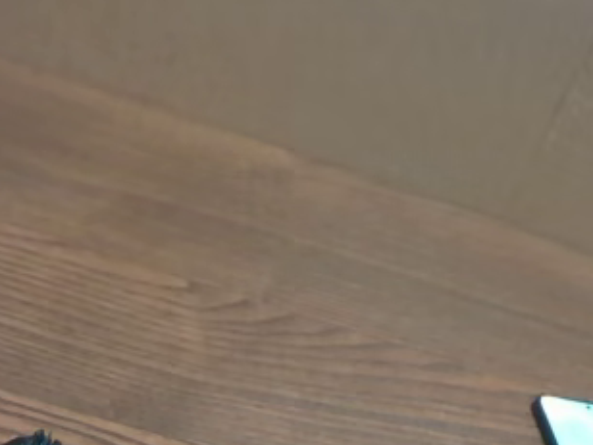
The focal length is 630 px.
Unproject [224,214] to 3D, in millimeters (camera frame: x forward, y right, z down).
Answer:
(488, -54, -5)

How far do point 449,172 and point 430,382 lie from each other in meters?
0.29

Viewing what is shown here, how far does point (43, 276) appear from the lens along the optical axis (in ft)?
1.23

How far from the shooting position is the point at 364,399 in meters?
0.35

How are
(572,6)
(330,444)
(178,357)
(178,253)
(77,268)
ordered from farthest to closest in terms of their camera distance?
(572,6), (178,253), (77,268), (178,357), (330,444)

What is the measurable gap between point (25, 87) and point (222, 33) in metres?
0.18

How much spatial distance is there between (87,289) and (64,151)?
0.17 meters

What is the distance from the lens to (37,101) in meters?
0.57

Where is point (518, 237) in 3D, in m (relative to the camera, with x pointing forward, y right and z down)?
(0.601, 0.220, 0.015)

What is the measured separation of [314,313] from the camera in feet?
1.34

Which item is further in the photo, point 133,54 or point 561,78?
point 133,54

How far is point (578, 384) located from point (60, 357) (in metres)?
0.33

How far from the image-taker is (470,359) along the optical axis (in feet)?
1.34

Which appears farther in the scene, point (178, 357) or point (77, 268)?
point (77, 268)

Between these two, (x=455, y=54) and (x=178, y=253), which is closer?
(x=178, y=253)

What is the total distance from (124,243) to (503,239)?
1.155 feet

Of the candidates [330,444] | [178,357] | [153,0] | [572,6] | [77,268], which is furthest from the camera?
[153,0]

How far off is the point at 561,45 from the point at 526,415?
347mm

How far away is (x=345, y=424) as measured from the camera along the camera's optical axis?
0.33 metres

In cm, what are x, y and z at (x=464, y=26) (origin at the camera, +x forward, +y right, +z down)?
(56.0, 15.3, -17.7)

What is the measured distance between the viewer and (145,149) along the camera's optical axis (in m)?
0.54

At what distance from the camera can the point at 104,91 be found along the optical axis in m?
0.63

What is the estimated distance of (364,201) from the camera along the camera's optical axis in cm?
57.5
